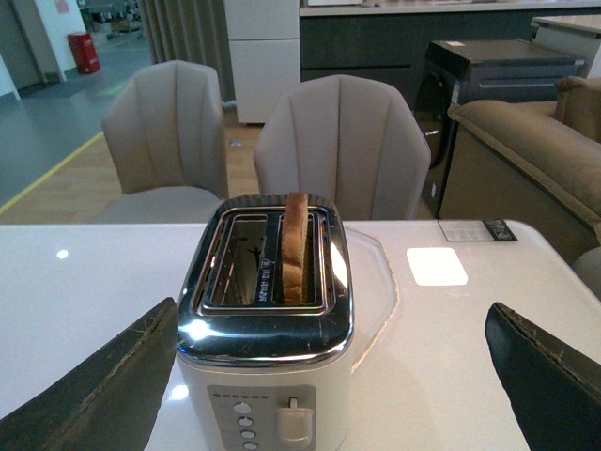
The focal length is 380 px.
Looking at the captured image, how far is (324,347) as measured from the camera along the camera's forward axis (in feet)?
0.91

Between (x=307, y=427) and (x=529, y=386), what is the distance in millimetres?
245

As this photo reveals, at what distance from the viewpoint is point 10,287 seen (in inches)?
24.61

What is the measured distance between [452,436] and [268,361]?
0.893 ft

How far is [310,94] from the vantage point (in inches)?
41.55

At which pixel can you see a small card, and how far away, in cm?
(479, 229), 72.8 cm

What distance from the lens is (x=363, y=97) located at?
41.78 inches

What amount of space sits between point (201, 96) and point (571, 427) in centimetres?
141.4

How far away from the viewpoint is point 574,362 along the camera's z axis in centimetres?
7.5

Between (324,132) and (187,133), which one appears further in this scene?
(187,133)

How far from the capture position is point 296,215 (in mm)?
353

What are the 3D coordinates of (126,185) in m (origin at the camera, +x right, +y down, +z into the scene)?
(-0.687, -0.175, 1.468)

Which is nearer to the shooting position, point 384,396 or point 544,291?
point 384,396

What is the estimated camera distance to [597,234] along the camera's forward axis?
0.96 metres

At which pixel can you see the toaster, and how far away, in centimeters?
(269, 375), 27.4 centimeters

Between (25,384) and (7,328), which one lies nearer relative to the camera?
(25,384)

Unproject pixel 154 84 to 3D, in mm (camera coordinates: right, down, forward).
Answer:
(-535, -534, 1360)

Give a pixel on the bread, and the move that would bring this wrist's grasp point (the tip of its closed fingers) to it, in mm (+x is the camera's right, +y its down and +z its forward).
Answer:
[297,244], offset (-11, -10, 230)

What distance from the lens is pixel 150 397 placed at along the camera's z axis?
0.09 metres

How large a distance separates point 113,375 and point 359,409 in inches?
16.58
